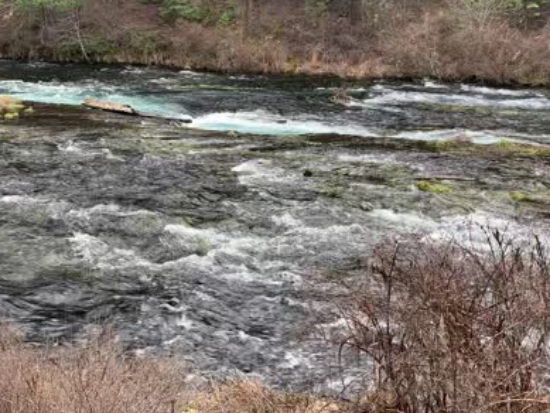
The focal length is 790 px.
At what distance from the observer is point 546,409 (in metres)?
4.47

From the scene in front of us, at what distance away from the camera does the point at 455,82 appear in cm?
2848

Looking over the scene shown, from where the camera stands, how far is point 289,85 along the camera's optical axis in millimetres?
26949

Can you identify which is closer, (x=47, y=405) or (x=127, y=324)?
(x=47, y=405)

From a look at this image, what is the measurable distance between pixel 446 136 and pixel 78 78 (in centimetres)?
1449

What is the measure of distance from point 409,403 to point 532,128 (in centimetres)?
1651

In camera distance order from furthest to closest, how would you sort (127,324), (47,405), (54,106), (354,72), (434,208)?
(354,72) > (54,106) > (434,208) > (127,324) > (47,405)

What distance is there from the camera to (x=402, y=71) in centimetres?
2969

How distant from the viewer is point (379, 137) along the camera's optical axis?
18223mm

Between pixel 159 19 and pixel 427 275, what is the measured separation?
32.7 metres

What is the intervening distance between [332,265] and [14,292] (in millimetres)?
3665

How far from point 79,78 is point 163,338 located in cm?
2189

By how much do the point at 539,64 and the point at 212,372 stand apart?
24.0 metres

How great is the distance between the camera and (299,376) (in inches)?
262

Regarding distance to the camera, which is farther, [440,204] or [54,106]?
[54,106]

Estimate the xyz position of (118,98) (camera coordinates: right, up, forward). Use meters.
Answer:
(-4.61, 3.18, 22.98)

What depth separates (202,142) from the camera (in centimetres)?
1689

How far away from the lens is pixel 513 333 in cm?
465

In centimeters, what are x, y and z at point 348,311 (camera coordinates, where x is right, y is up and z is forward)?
(50, -73, 550)

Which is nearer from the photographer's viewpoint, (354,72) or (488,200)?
(488,200)

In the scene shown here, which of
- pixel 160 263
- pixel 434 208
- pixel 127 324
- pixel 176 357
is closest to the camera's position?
pixel 176 357

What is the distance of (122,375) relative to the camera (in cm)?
435

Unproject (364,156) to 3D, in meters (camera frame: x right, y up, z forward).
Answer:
(1.76, 1.00, 15.92)
